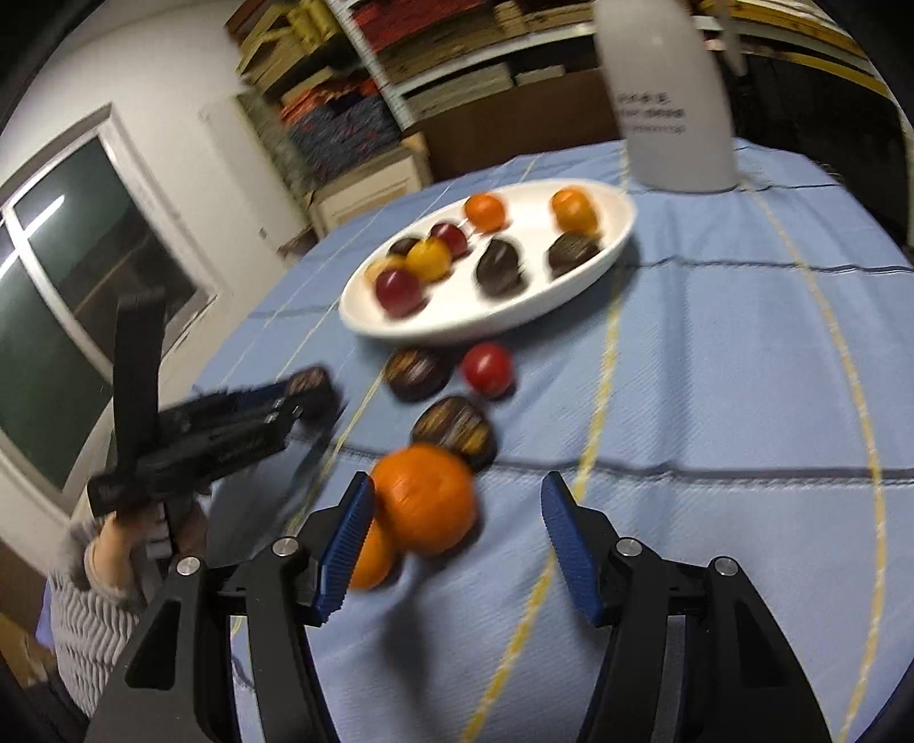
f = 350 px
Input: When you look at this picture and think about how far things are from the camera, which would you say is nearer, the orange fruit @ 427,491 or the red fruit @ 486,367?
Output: orange fruit
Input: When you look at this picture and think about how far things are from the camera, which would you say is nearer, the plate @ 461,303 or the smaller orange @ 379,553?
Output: smaller orange
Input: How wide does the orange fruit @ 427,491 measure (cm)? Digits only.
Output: 3.7
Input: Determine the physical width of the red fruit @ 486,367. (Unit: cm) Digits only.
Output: 2.9
